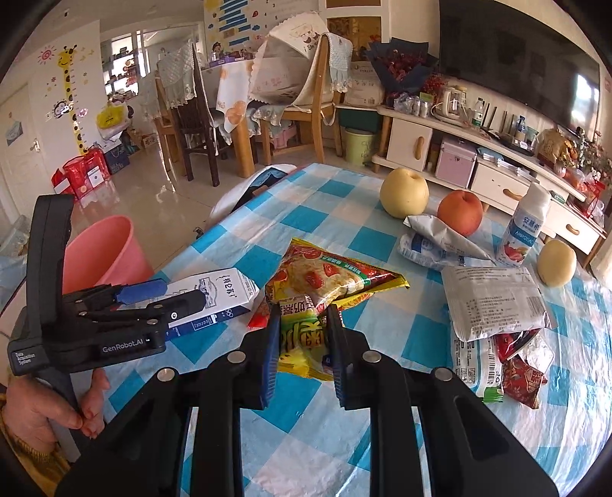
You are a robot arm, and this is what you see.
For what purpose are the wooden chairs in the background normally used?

They are normally used for sitting on.

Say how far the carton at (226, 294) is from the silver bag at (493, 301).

about 26.7 centimetres

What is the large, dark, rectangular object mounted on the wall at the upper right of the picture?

A television

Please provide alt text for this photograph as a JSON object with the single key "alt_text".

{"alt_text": "A hand-held gripper reaches over a table with a checkered cloth, on which packaged goods and fruit are placed, in a home interior."}

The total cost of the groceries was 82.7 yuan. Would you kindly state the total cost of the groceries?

The total cost of the groceries was 82.7 yuan.

